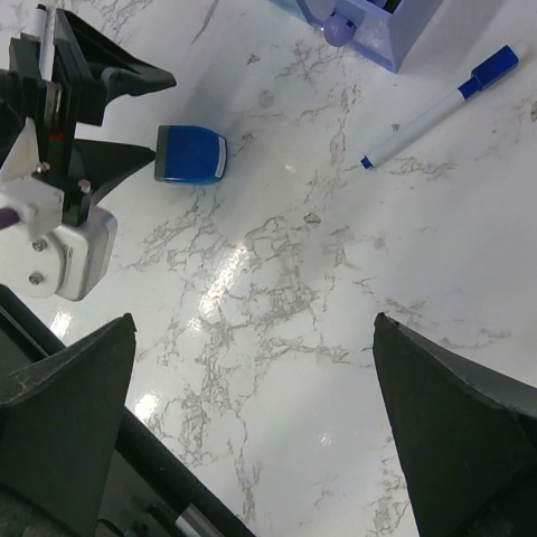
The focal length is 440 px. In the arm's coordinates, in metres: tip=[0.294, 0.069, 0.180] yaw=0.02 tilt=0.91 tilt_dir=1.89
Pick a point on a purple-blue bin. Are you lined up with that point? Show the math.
Purple-blue bin: at (364, 25)
Spot straight below the gripper: (343, 296)
Offset right in the image: about 0.024 m
Offset up in the image: about 0.156 m
Image right, in the arm's axes = (cos(yaw), sin(yaw)) = (cos(0.02), sin(0.02)) = (1.000, 0.020)
Image up, in the arm's axes = (-sin(yaw), cos(yaw)) = (-0.020, 1.000)
Move = offset right * image right + offset up * image up = 0.024 * (1.000, 0.020) + 0.156 * (-0.020, 1.000) = (0.021, 0.156) m
New position = tip + move = (0.294, 0.069) + (0.021, 0.156) = (0.315, 0.225) m
Length of the move = sqrt(0.021^2 + 0.156^2) = 0.157 m
Lined up (within 0.02 m)? 0.157 >= 0.02, so no
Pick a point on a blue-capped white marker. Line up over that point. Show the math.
Blue-capped white marker: at (508, 58)
Spot straight below the gripper: (343, 296)
Offset right in the image: about 0.101 m
Offset up in the image: about 0.141 m
Image right, in the arm's axes = (cos(yaw), sin(yaw)) = (cos(0.02), sin(0.02)) = (1.000, 0.020)
Image up, in the arm's axes = (-sin(yaw), cos(yaw)) = (-0.020, 1.000)
Move = offset right * image right + offset up * image up = 0.101 * (1.000, 0.020) + 0.141 * (-0.020, 1.000) = (0.098, 0.143) m
New position = tip + move = (0.294, 0.069) + (0.098, 0.143) = (0.392, 0.212) m
Length of the move = sqrt(0.098^2 + 0.143^2) = 0.173 m
Already lined up (within 0.02 m)? 0.173 >= 0.02, so no
